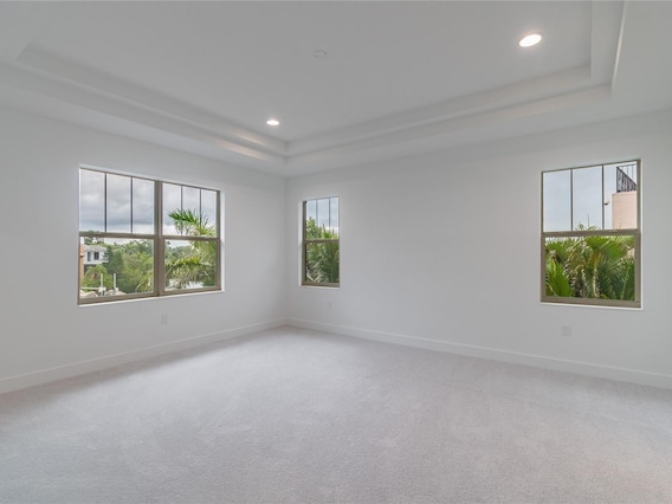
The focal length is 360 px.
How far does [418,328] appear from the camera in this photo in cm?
475

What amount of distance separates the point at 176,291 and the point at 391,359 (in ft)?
9.61

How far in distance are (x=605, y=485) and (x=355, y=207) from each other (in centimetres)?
413

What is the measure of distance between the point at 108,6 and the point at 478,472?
3634 millimetres

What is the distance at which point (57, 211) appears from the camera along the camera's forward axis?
3.62 metres

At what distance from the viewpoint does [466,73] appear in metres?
3.13

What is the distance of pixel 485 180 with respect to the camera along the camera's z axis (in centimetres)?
424

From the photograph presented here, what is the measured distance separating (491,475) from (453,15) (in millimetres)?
2853

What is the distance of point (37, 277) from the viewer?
3489mm

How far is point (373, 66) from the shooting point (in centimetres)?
302

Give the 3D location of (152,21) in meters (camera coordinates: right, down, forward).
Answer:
(-1.24, -1.56, 2.45)

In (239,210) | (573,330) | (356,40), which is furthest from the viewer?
(239,210)

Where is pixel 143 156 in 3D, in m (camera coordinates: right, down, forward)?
(-2.26, -1.12, 4.27)

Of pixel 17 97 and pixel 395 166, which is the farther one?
pixel 395 166

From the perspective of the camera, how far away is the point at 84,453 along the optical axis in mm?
2275

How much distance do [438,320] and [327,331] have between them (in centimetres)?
184

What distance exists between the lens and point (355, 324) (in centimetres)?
537

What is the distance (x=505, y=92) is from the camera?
339 centimetres

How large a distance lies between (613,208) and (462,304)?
6.25ft

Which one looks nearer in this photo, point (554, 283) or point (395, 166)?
point (554, 283)

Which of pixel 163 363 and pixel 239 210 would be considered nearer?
pixel 163 363

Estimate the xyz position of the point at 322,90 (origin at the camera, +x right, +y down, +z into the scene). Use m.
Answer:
(-0.13, -1.57, 3.47)

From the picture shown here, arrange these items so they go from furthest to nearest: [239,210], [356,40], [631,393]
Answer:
1. [239,210]
2. [631,393]
3. [356,40]
